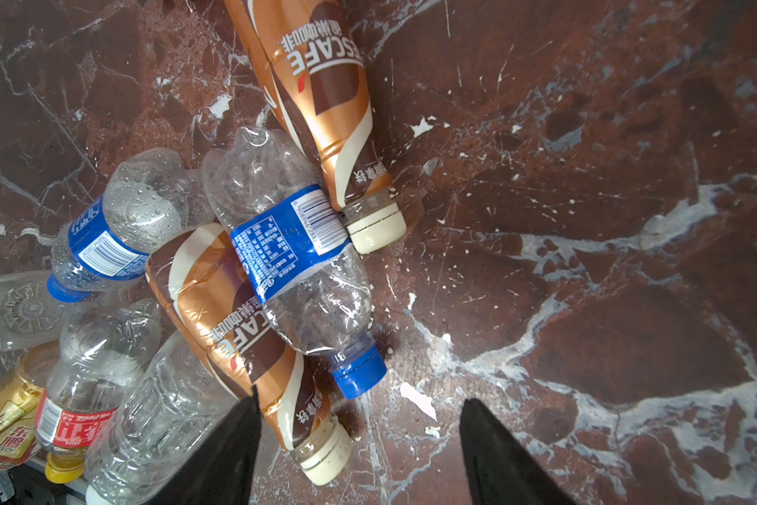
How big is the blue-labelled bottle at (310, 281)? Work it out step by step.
Actual size ≈ 15.5 cm
Edge pixels: (236, 132), (365, 391)
Apparent size = √((365 - 236)² + (391 - 132)²) = 289 px
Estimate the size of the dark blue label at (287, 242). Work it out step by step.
Actual size ≈ 5.9 cm
Edge pixels: (244, 268), (337, 213)
Apparent size = √((337 - 244)² + (268 - 213)²) = 108 px
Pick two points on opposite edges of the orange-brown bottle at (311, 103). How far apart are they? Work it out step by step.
Actual size ≈ 5.1 cm
Edge pixels: (278, 118), (366, 80)
Apparent size = √((366 - 278)² + (118 - 80)²) = 96 px
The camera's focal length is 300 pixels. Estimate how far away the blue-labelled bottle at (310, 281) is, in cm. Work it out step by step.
Distance from the camera = focal length · actual size / apparent size = 300 · 15.5 / 289 = 16.1 cm
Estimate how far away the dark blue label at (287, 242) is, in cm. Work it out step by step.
Distance from the camera = focal length · actual size / apparent size = 300 · 5.9 / 108 = 16.4 cm
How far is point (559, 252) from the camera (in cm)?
16.1
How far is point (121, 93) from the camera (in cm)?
26.9
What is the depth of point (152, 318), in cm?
23.9
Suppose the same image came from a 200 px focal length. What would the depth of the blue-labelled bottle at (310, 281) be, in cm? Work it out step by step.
Distance from the camera = focal length · actual size / apparent size = 200 · 15.5 / 289 = 10.7 cm
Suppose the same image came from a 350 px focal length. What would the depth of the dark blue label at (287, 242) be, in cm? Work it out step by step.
Distance from the camera = focal length · actual size / apparent size = 350 · 5.9 / 108 = 19.1 cm
